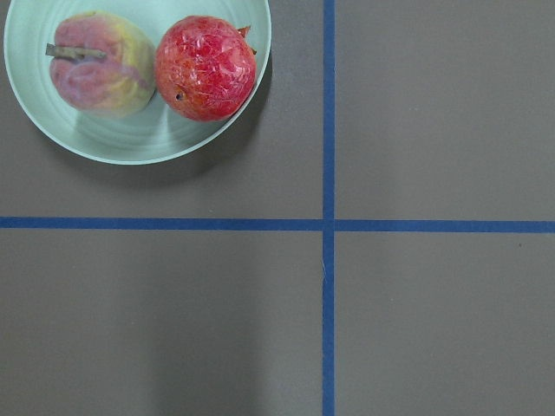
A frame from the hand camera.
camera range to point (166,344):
34 cm.
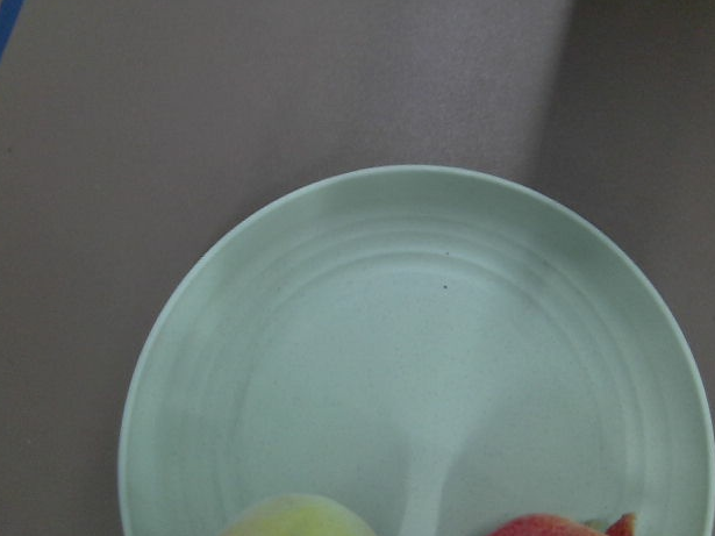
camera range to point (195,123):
24 cm.
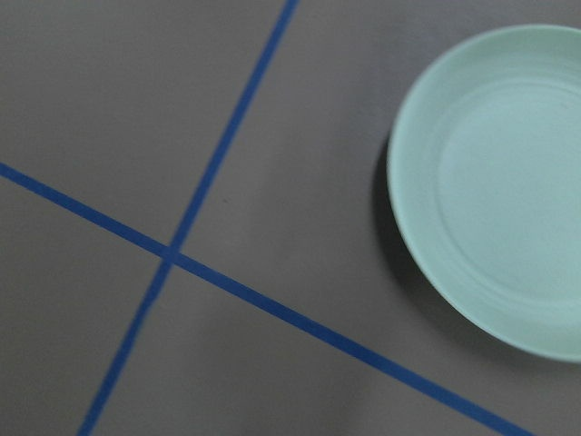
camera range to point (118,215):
34 cm.
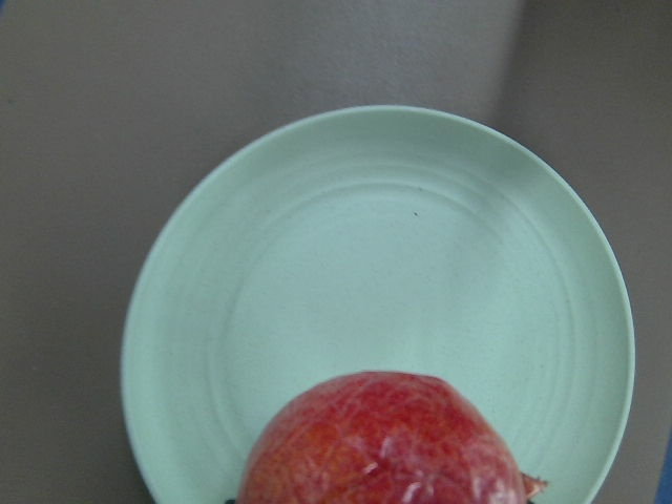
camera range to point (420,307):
24 cm.
